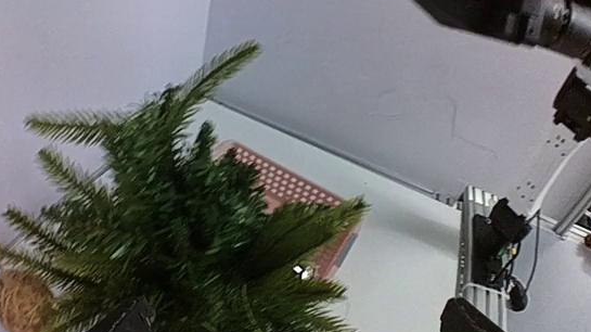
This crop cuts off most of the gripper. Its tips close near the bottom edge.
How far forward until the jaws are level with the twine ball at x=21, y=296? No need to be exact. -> 6 centimeters along the approach axis.
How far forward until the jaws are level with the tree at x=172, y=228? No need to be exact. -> 9 centimeters along the approach axis.
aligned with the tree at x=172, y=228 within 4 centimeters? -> no
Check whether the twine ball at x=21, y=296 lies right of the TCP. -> no
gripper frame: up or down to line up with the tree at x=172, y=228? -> For pointing at the tree at x=172, y=228, the required vertical shift in the gripper's own frame is down.
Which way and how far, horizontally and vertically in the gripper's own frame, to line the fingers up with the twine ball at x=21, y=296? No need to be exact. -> It's 19 centimeters to the left and 9 centimeters down.
